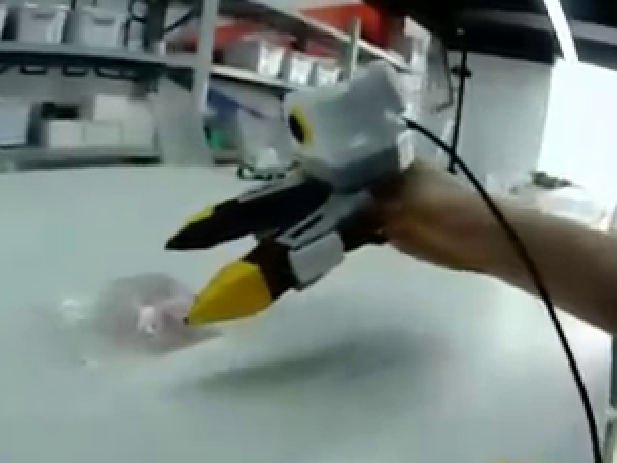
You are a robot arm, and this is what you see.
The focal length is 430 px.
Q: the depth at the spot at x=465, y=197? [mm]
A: around 289 mm
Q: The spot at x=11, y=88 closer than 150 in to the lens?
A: yes
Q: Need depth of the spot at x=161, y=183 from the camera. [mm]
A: around 902 mm
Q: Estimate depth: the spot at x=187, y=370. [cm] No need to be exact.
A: around 25 cm
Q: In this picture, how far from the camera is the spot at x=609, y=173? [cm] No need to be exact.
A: around 430 cm
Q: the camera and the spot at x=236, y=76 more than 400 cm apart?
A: no
